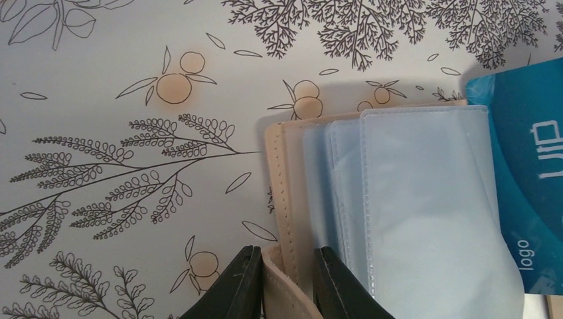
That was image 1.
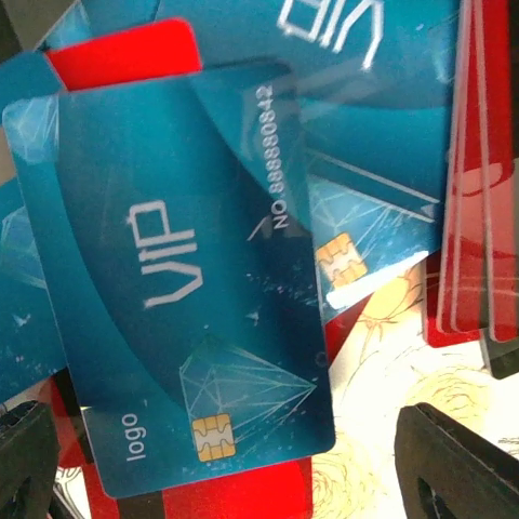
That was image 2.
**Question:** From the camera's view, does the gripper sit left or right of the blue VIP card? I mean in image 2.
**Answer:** Right

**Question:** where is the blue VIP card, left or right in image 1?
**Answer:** Right

